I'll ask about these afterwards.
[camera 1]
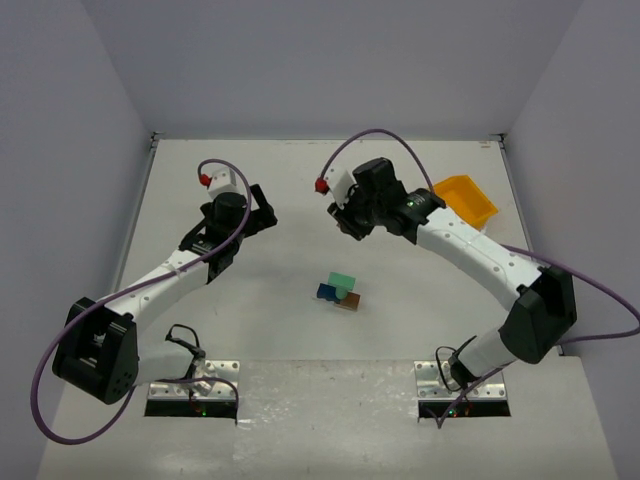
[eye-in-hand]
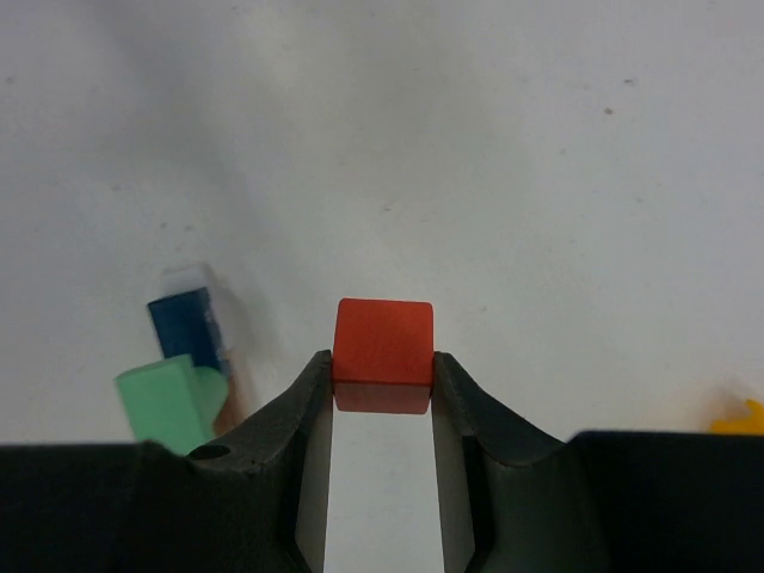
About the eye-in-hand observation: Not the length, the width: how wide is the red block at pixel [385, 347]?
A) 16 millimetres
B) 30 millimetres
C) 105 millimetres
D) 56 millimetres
B)
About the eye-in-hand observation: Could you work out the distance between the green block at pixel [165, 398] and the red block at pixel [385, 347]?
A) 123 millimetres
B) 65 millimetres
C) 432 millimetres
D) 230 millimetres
A)
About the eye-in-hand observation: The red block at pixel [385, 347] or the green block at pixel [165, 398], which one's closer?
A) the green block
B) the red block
B)
